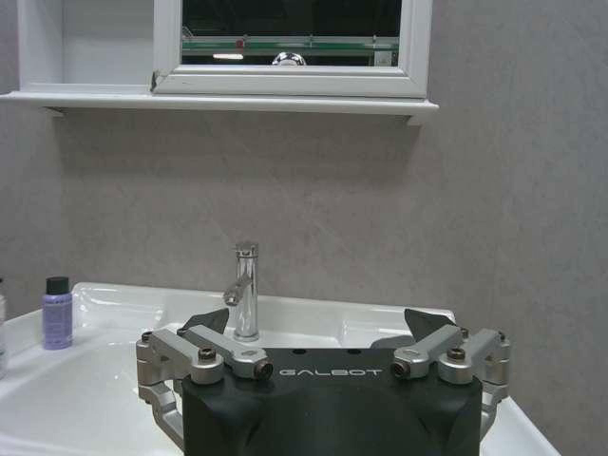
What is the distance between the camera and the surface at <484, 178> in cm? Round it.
~72 cm
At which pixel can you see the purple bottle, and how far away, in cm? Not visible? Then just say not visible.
<57, 313>, 63 cm
